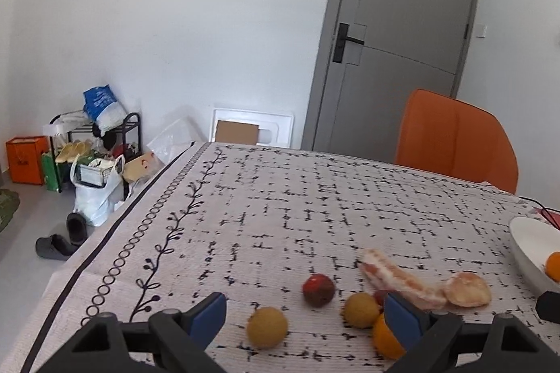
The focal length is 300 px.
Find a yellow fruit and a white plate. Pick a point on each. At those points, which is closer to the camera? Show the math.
Yellow fruit: pixel (268, 324), depth ≈ 17.8 cm
White plate: pixel (534, 239), depth ≈ 35.5 cm
Depths: 17.8 < 35.5
Answer: yellow fruit
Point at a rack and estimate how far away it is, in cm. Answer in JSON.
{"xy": [131, 123], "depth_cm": 152.0}
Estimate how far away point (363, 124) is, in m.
1.685
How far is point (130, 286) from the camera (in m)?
0.199
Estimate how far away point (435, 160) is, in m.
0.796
